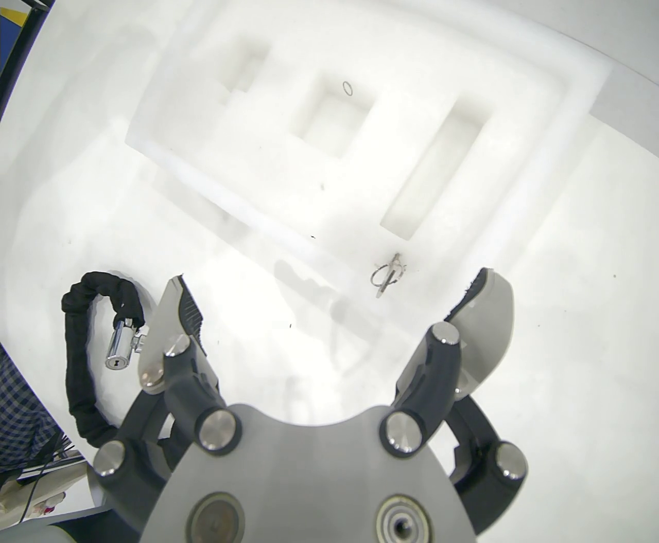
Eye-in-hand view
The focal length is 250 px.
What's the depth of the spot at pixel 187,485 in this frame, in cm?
It's roughly 5.0 centimetres from the lens.
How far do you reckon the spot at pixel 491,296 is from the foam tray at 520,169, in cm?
Roughly 11.8 centimetres.
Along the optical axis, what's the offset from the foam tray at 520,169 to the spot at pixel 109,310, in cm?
I'd say 13.3 centimetres.
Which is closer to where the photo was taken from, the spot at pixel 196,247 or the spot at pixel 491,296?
The spot at pixel 491,296 is nearer.
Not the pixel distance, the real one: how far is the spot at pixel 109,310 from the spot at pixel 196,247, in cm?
About 14.3 centimetres, straight-line.
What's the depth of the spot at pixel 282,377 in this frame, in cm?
Close to 22.3 centimetres.
